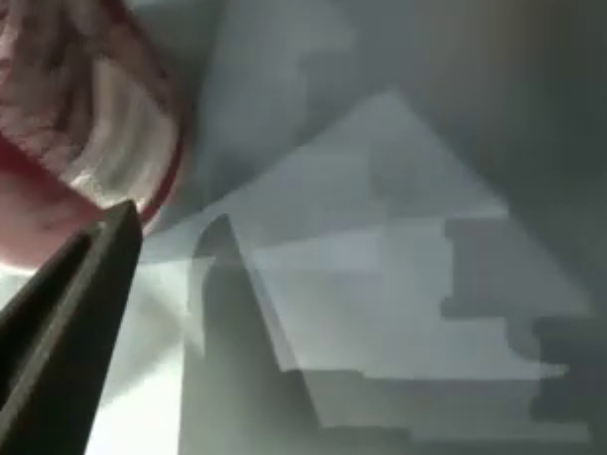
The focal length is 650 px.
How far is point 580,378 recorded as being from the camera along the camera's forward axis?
0.513 ft

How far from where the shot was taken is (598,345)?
0.158m

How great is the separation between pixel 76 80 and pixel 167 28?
80mm

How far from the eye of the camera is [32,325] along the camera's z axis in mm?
92

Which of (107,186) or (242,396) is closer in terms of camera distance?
(107,186)

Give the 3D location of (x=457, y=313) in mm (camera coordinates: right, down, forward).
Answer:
(40, 22, 163)

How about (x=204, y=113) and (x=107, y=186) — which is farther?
(x=204, y=113)

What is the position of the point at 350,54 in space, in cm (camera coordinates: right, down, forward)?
(1.4, -4.9, 18.5)

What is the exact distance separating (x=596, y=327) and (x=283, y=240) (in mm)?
84

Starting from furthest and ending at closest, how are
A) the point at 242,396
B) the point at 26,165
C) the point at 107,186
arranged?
the point at 242,396
the point at 107,186
the point at 26,165

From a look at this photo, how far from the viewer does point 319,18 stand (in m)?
0.189

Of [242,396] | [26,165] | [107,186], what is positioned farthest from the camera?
[242,396]

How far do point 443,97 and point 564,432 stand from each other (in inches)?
3.69

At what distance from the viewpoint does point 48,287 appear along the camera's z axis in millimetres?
97

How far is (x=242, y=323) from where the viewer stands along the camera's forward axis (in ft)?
0.552

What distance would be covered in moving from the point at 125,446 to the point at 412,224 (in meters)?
0.093

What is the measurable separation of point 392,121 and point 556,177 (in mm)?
47

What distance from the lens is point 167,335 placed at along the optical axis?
17.0 cm

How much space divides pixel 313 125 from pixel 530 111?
6.0 cm

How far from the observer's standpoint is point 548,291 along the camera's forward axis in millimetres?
163

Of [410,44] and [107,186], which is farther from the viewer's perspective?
[410,44]

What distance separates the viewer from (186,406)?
16.5cm

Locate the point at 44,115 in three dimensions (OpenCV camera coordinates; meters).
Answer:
(-0.045, -0.019, 0.115)
